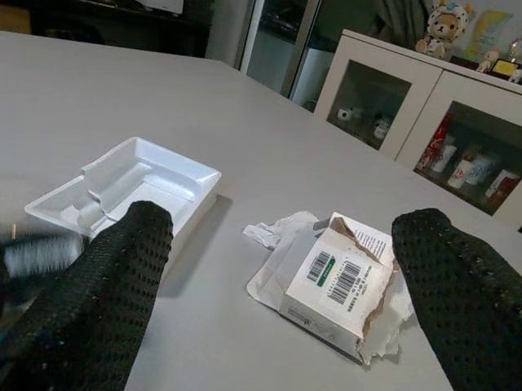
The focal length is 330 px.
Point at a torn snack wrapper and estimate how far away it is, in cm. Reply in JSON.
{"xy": [338, 284], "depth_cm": 22.9}
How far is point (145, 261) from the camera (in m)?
0.079
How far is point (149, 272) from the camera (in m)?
0.081
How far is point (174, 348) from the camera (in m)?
0.206
